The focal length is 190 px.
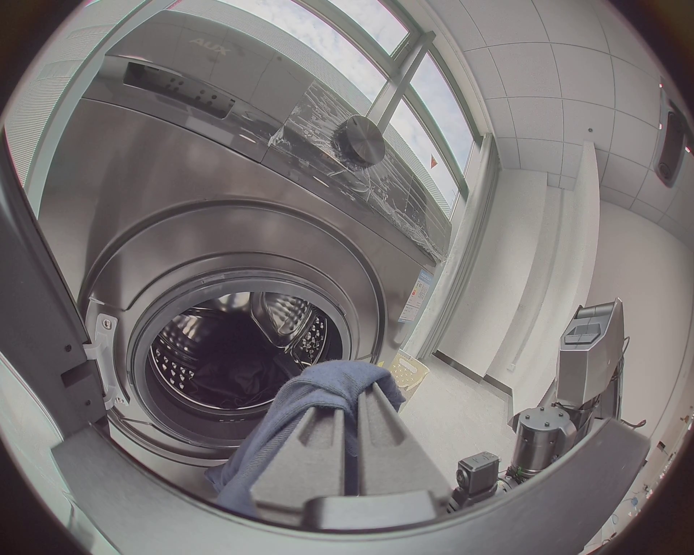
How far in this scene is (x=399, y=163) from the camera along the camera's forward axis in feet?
0.77

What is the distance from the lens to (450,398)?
4.063ft

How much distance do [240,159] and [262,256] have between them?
0.09m

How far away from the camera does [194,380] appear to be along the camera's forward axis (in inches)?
10.94

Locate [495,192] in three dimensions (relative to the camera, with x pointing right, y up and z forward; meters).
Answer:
(1.975, 1.117, 1.931)

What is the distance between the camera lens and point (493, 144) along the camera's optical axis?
1.64 m

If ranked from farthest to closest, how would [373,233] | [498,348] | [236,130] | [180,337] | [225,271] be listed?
[498,348] > [180,337] > [373,233] > [225,271] > [236,130]

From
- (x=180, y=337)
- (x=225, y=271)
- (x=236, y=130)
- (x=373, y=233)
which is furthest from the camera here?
(x=180, y=337)

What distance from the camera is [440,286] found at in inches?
69.90

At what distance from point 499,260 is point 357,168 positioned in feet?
7.92

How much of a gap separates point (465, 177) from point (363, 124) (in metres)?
2.37

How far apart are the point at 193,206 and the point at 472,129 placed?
2.86 metres

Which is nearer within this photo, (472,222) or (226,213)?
(226,213)

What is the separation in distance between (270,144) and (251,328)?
0.48m

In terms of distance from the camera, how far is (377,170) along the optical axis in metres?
0.21

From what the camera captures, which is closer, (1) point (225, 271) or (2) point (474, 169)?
(1) point (225, 271)

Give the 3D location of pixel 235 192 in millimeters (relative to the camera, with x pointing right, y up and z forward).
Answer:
(-97, 73, 140)

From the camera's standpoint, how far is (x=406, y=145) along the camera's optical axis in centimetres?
120.8

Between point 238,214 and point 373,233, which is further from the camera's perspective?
point 373,233

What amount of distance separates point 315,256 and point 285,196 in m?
0.08

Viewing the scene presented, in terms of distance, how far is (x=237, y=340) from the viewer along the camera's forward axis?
0.43 m

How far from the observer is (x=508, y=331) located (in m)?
1.68

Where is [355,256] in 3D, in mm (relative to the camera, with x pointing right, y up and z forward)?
(12, 27, 243)
